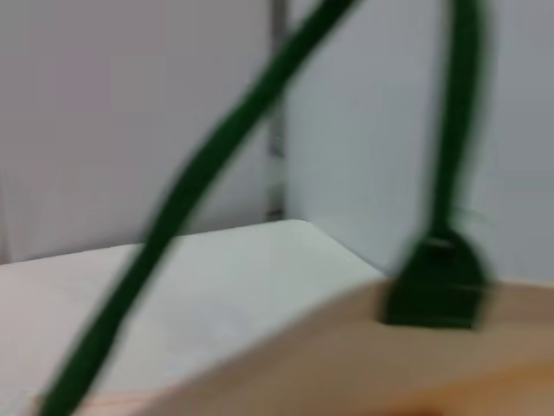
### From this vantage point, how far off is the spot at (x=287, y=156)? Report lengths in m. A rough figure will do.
The depth is 0.87 meters.

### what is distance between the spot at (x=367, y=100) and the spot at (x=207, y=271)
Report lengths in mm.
approx 290 millimeters

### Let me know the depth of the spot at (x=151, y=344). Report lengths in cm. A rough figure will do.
50 centimeters from the camera.

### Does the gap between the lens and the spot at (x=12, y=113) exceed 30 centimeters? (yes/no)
Yes.

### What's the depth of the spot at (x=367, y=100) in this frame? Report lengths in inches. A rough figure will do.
Approximately 26 inches.

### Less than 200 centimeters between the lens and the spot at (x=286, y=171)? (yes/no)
Yes.

